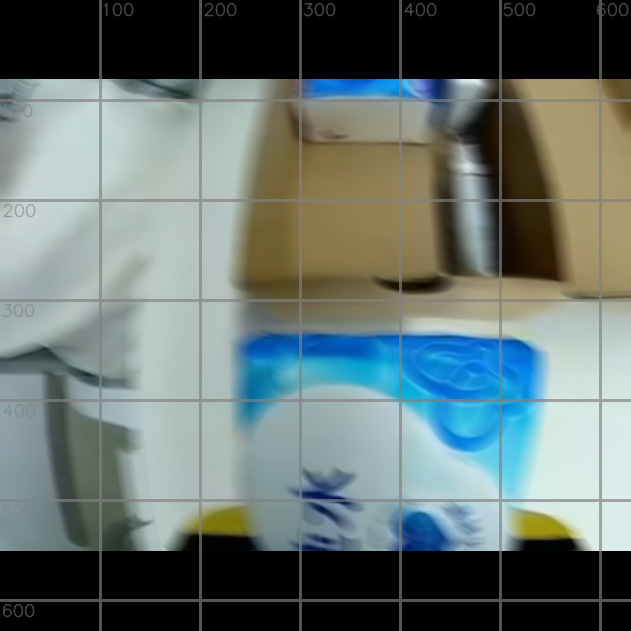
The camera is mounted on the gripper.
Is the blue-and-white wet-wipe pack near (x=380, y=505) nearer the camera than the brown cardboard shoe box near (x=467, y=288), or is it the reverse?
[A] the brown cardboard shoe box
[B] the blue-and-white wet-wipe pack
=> B
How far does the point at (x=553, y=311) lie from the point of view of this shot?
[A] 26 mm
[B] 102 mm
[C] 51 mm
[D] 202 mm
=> D
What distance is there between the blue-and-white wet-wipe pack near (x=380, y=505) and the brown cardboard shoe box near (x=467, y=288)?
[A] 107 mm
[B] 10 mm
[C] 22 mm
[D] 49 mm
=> A
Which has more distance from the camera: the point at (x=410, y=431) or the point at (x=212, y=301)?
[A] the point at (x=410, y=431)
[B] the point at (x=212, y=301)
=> B
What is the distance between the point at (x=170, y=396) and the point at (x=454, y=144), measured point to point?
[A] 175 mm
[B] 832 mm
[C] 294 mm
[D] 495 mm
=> C
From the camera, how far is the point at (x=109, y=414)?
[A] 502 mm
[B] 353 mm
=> B
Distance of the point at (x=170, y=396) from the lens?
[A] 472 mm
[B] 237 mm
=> B
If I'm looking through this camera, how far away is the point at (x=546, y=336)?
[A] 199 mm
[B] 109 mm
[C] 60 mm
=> A
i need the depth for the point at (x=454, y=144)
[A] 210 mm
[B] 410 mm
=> A
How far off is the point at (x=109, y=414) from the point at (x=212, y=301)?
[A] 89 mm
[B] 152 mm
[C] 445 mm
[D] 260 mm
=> D
